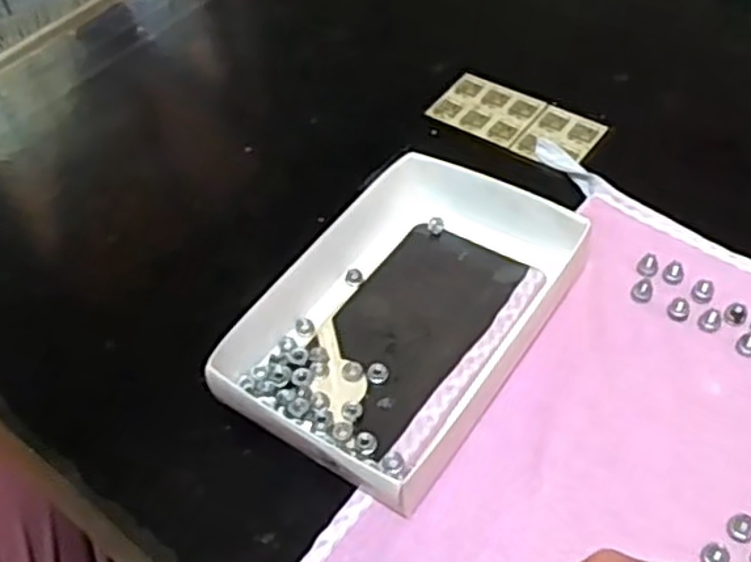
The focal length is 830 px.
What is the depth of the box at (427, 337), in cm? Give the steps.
Edge pixels: (501, 180), (308, 458)
Real span ≈ 20.0 cm
Span in pixels = √((501 − 308)² + (458 − 180)²) = 338 px
Distance = focal length × real span / span in pixels = 830 × 20.0 / 338 = 49.1 cm
